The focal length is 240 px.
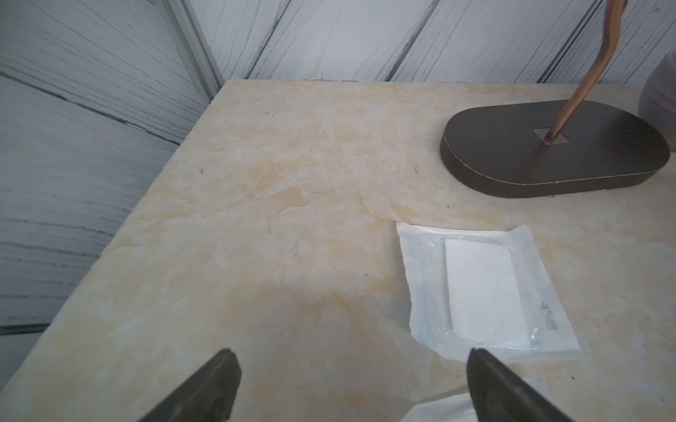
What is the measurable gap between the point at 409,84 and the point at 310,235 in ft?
0.886

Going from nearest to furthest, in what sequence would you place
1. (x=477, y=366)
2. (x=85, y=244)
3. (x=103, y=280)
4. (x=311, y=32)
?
(x=477, y=366) → (x=103, y=280) → (x=85, y=244) → (x=311, y=32)

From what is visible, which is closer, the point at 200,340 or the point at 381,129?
the point at 200,340

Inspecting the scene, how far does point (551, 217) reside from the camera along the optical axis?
0.207 meters

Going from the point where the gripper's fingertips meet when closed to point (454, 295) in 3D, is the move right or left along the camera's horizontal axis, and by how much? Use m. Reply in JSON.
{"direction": "right", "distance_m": 0.080}

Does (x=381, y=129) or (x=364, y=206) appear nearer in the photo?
(x=364, y=206)

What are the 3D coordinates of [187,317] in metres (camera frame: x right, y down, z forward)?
(-0.110, 0.065, 0.166)

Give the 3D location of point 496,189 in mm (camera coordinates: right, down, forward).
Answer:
(140, -25, 215)

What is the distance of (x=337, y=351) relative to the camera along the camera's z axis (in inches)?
6.05

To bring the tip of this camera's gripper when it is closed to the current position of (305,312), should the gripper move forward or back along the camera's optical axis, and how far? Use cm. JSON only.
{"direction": "forward", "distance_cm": 7.2}

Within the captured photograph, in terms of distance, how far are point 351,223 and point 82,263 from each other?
0.913ft

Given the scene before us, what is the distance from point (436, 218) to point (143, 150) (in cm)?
34.9

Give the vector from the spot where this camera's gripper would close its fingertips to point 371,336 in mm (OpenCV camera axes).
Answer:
(19, 23, 63)

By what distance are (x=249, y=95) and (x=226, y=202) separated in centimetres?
18.6

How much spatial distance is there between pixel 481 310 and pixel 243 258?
18.2cm

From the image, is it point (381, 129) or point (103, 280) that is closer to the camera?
point (103, 280)

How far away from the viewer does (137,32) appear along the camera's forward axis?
0.903 ft

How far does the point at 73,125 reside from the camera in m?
0.230

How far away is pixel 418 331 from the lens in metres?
0.158

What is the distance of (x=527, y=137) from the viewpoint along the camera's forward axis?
237 mm

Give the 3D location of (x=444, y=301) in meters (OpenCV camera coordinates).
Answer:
(0.072, 0.055, 0.168)

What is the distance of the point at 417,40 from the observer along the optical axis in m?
0.316

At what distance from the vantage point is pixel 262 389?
14.3 cm

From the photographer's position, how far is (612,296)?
17.0 cm

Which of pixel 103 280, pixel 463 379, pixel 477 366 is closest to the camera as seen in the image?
pixel 477 366

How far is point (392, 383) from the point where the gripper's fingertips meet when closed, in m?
0.071

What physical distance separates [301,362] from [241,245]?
9.9cm
